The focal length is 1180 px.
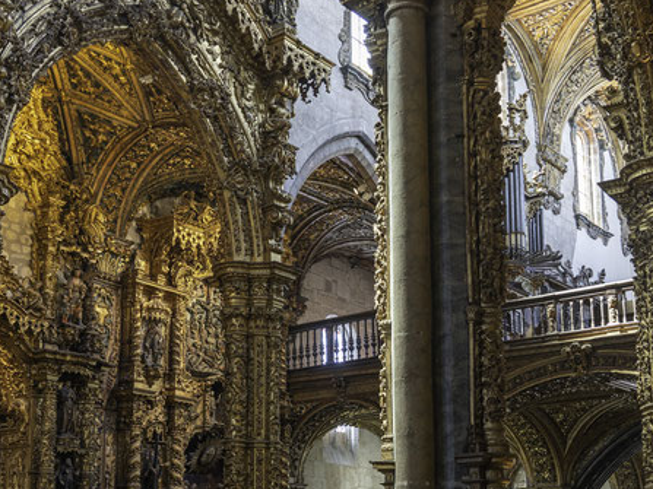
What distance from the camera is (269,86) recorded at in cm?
1851

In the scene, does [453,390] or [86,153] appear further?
[86,153]

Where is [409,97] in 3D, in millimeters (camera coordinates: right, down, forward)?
(568, -1007, 8027)

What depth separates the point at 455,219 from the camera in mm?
7856

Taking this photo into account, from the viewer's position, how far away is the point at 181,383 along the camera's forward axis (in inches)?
900

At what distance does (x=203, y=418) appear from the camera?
77.1 feet

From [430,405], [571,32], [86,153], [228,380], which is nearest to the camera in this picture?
[430,405]

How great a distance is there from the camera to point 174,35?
55.4 feet

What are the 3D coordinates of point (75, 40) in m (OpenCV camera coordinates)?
(-3.30, -2.69, 15.46)

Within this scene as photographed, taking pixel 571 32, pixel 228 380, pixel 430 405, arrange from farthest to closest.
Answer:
pixel 571 32
pixel 228 380
pixel 430 405

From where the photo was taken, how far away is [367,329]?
82.2 ft

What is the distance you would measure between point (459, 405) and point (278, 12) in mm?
12512

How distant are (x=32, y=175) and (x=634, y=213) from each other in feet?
36.8

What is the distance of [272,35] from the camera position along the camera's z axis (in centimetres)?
1848

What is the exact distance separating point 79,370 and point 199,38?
21.8ft

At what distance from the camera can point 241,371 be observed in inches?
703

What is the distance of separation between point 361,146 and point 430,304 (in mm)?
15159

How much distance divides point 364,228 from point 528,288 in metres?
4.09

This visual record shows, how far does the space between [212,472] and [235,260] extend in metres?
7.42

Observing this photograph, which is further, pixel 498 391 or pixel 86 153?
pixel 86 153

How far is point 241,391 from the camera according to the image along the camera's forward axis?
58.3 feet

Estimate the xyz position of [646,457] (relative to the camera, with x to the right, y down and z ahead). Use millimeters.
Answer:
(3378, 2249, 12539)

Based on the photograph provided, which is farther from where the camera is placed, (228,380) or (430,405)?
(228,380)
